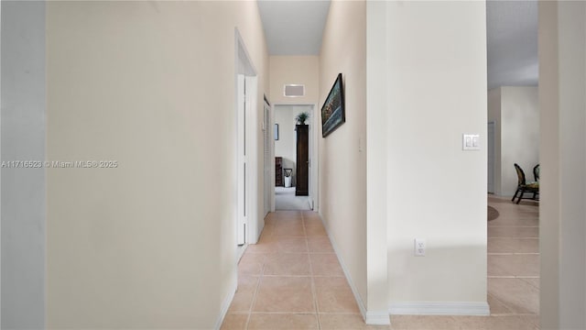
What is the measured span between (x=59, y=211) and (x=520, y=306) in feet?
8.54

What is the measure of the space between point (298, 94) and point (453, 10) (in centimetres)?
314

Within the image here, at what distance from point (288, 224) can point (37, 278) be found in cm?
363

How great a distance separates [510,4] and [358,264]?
12.7ft

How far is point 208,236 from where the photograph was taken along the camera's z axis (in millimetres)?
1441

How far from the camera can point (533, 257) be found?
9.00ft

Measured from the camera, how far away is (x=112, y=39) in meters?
0.74

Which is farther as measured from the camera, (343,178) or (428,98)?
(343,178)

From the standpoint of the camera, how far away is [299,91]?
15.5 ft

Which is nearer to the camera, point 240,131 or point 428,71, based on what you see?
point 428,71

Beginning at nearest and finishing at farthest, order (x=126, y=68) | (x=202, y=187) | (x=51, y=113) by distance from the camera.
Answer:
(x=51, y=113), (x=126, y=68), (x=202, y=187)

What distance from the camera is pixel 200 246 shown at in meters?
1.34

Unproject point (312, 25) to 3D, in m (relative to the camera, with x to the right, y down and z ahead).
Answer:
(0.28, -1.97, 3.73)

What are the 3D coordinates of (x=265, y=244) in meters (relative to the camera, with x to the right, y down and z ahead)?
(-0.33, 0.94, 3.13)

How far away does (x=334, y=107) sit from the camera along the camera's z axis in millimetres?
2807

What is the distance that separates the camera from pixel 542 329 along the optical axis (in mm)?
783

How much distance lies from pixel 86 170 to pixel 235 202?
141cm

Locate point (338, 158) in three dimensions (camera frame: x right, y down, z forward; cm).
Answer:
(48, -7, 280)

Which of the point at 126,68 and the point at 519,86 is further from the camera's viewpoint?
the point at 519,86

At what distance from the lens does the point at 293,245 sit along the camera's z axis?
3.11m

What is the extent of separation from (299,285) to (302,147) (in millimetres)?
4717

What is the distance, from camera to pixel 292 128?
9312 millimetres

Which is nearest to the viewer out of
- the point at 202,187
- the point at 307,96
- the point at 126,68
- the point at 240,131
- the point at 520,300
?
the point at 126,68
